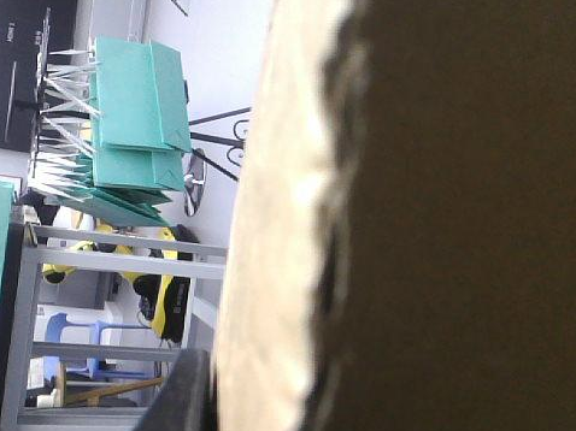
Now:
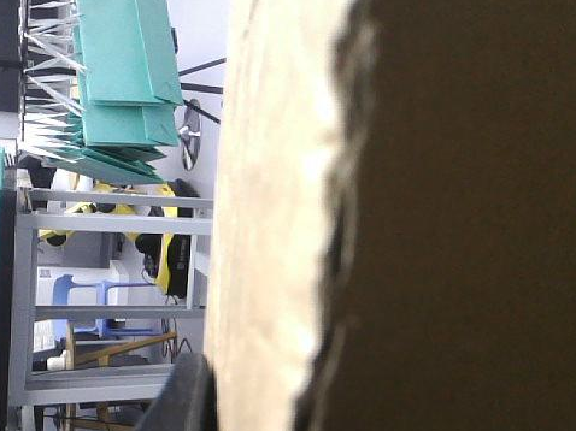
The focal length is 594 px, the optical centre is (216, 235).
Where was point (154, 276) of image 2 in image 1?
[150, 318]
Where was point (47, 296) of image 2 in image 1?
[40, 334]
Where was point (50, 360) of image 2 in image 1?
[39, 398]
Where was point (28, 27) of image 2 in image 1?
[47, 71]
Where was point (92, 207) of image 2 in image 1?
[93, 247]
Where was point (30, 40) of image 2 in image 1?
[49, 83]
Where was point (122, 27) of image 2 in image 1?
[137, 76]
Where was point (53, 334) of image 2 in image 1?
[43, 372]
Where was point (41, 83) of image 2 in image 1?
[56, 124]
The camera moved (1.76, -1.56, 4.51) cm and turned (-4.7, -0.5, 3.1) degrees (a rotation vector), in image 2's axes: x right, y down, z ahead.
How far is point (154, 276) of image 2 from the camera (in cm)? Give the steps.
Match in image 1: (150, 318)
Lens distortion: small
Corrected for the turn = (150, 318) rotated by (4.7, 0.5, -3.1) degrees = (159, 272)
Parallax in x = 159 - 154 = 5 px, too small to triangulate
Estimated depth ~ 333.2 cm
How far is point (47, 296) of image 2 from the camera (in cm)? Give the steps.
Match in image 1: (40, 334)
Lens distortion: small
Corrected for the turn = (40, 334) rotated by (4.7, 0.5, -3.1) degrees = (52, 293)
Parallax in x = 52 - 47 = 5 px, too small to triangulate
Estimated depth ~ 367.9 cm
